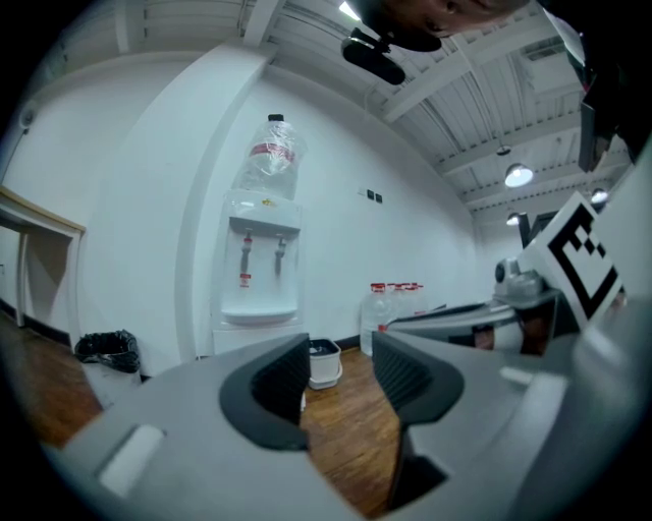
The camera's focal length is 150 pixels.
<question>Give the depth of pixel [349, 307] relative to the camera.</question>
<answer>about 1.094 metres</answer>
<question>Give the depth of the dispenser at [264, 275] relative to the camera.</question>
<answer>about 0.476 metres</answer>
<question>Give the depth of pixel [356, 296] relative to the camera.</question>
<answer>about 1.135 metres</answer>
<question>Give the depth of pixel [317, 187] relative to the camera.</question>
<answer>about 1.075 metres</answer>
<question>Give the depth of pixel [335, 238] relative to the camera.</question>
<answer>about 1.106 metres</answer>
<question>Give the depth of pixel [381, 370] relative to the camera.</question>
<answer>about 0.094 metres</answer>
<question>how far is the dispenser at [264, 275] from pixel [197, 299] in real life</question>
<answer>about 0.484 metres</answer>
